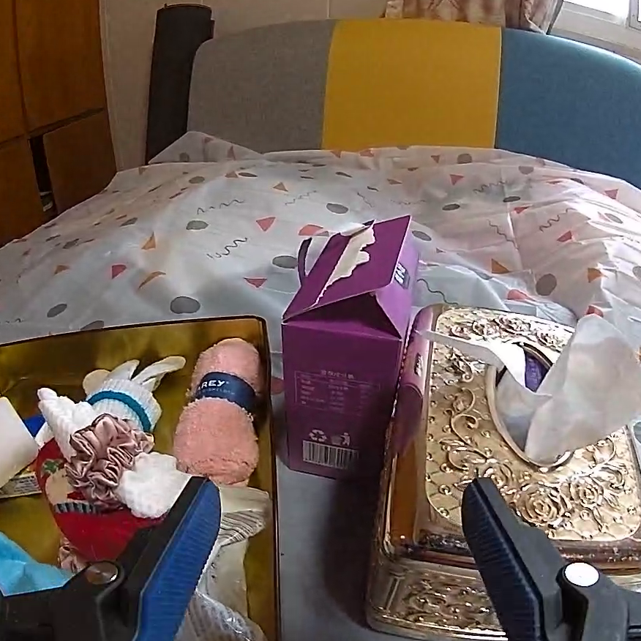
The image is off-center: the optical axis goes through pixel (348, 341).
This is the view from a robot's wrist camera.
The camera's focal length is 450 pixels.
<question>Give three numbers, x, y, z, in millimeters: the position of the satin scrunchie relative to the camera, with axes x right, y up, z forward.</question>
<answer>(-114, -46, 195)</answer>
